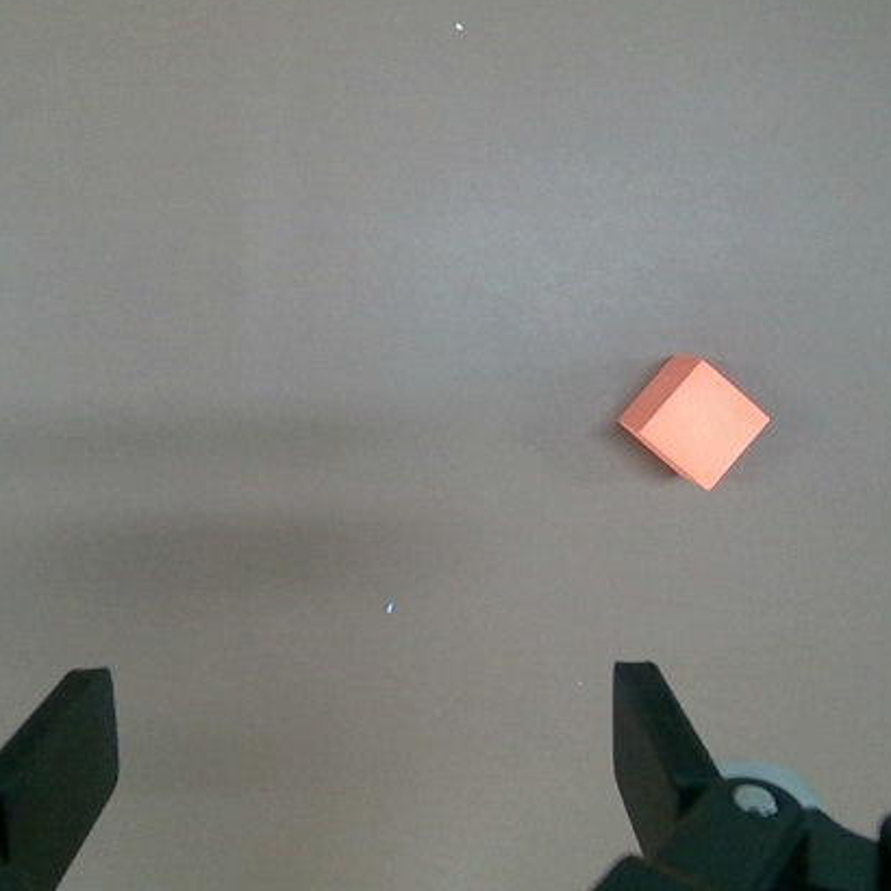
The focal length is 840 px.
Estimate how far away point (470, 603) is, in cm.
59.6
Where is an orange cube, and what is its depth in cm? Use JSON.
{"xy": [692, 418], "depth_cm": 52.9}
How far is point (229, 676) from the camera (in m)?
0.60
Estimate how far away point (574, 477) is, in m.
0.59
